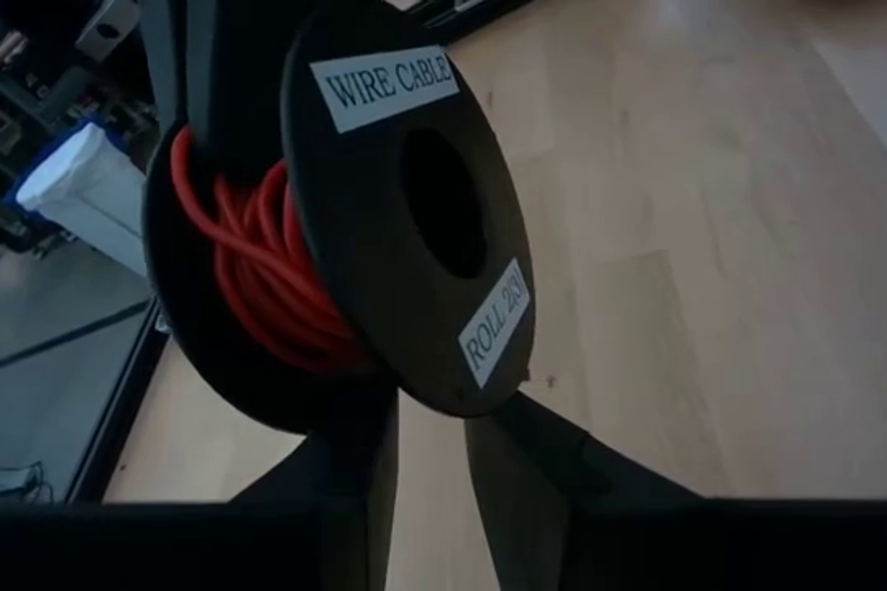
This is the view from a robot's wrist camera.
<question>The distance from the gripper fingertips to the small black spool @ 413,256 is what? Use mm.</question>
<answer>Distance is 43 millimeters.</answer>
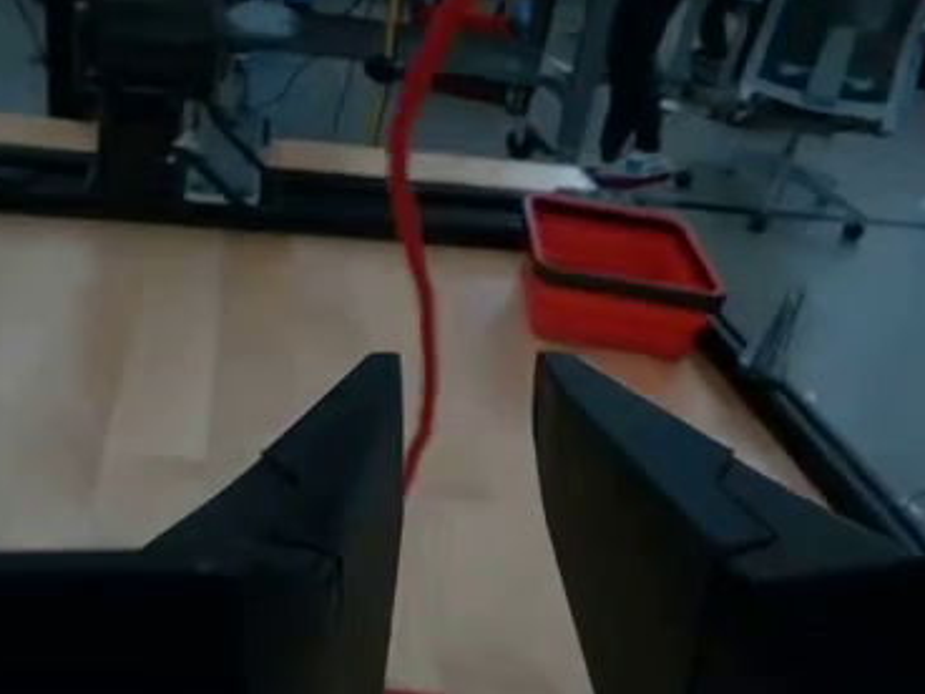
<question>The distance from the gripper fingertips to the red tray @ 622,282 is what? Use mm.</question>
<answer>Distance is 374 millimeters.</answer>
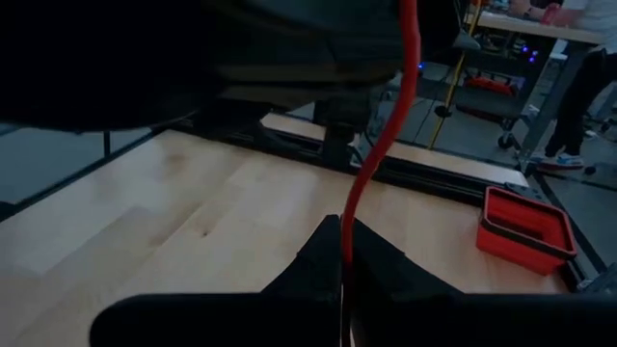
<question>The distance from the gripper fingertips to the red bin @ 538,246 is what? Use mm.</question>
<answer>Distance is 411 millimeters.</answer>
